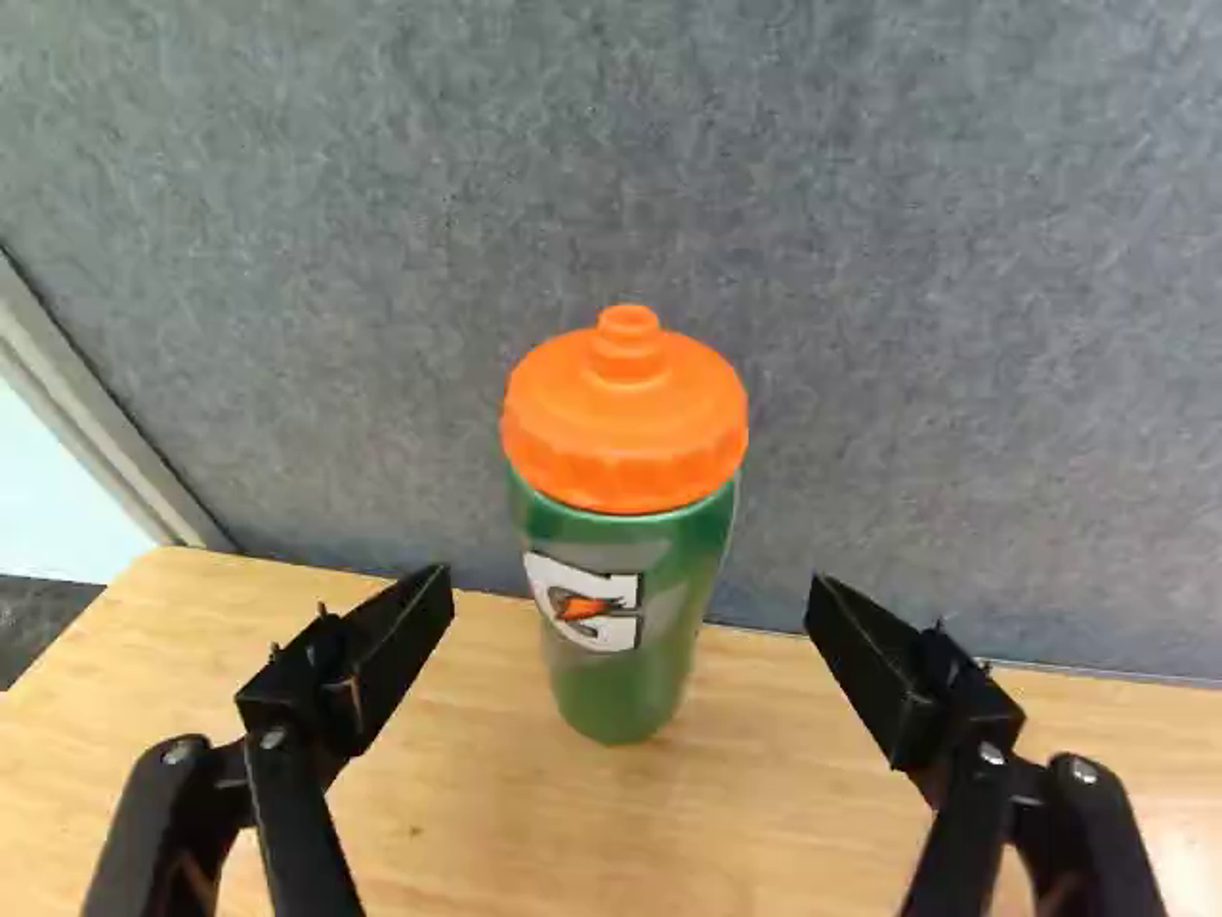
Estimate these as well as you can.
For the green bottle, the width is 0.062 meters.
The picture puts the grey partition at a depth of 0.167 meters.
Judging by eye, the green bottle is 0.171 meters from the camera.
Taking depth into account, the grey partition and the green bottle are 0.170 meters apart.
